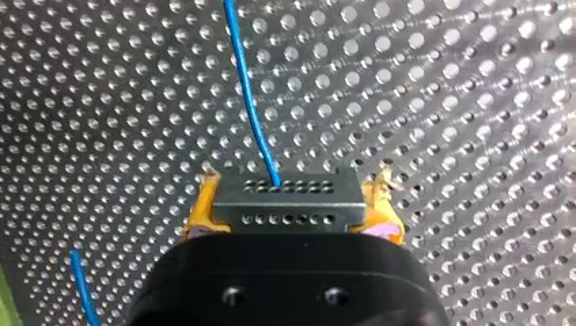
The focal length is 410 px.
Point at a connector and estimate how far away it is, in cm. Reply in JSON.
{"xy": [285, 209], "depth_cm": 11.7}
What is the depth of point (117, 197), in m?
0.367
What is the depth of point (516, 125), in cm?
24.9
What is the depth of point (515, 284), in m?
0.285
